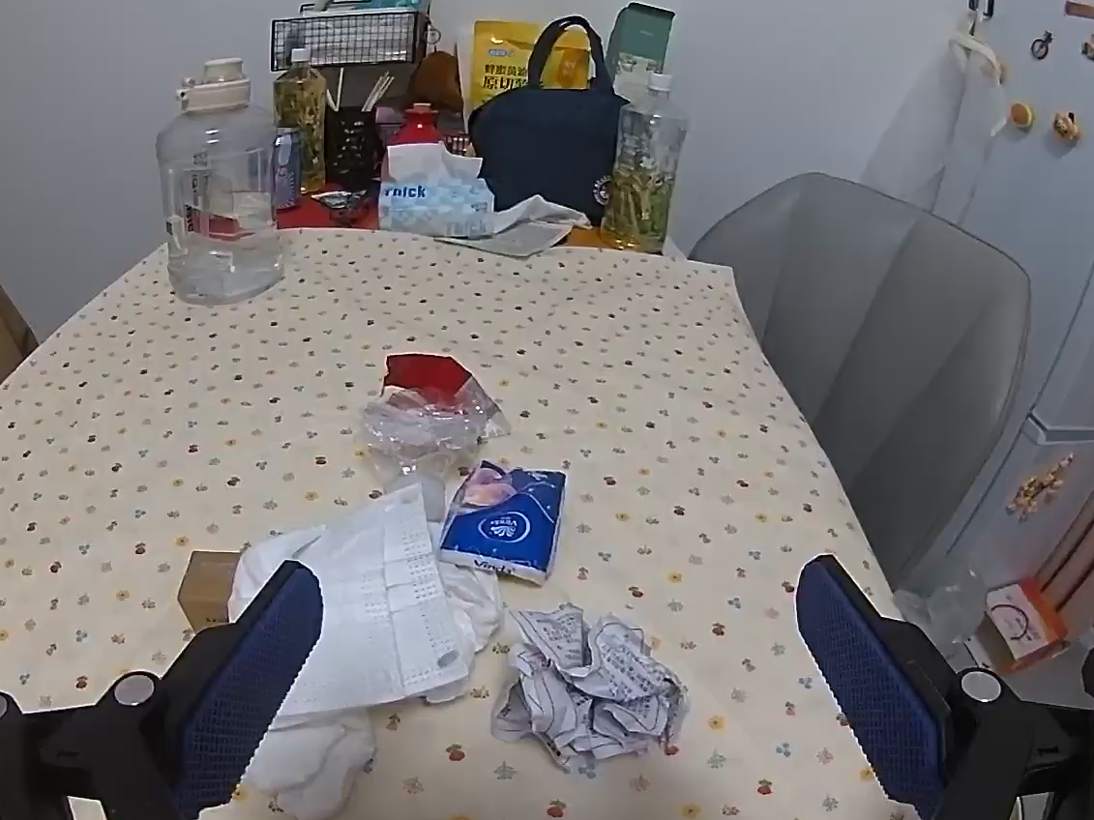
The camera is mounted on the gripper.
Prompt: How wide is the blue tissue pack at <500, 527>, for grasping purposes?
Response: Looks like 5.9cm.

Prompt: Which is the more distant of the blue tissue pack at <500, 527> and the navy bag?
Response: The more distant is the navy bag.

